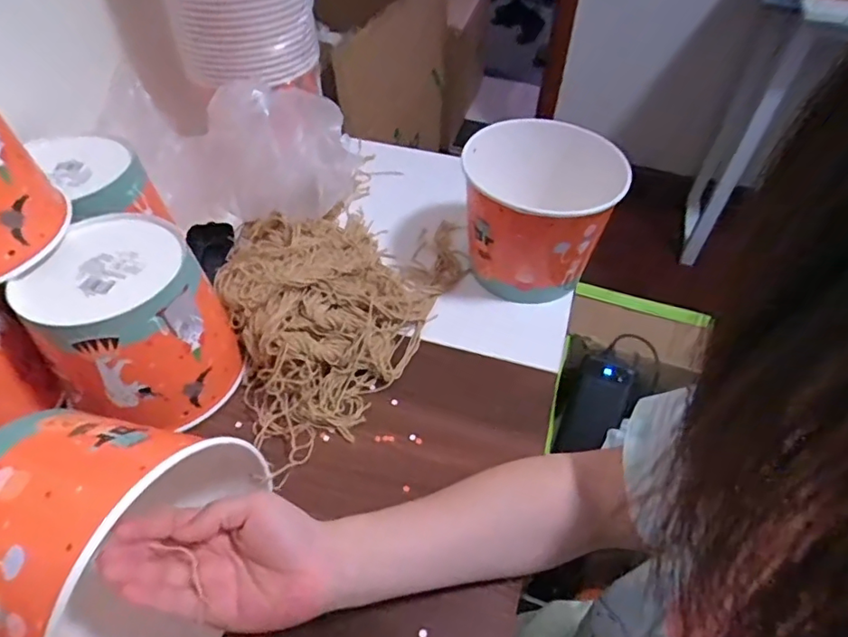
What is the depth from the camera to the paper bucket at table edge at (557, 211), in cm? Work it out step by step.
Opposite edges: (545, 118), (545, 302)
True span parallel to the image plane ≈ 19.9 cm
Apparent span = 302 − 118 = 184 px
Focal length ≈ 540 px
Distance from the camera = focal length × true span / apparent span = 540 × 19.9 / 184 = 58.4 cm
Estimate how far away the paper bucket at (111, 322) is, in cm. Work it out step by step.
Opposite edges: (69, 226), (194, 426)
True span parallel to the image plane ≈ 20.3 cm
Apparent span = √((194 − 69)² + (426 − 226)²) = 236 px
Distance from the camera = focal length × true span / apparent span = 540 × 20.3 / 236 = 46.4 cm
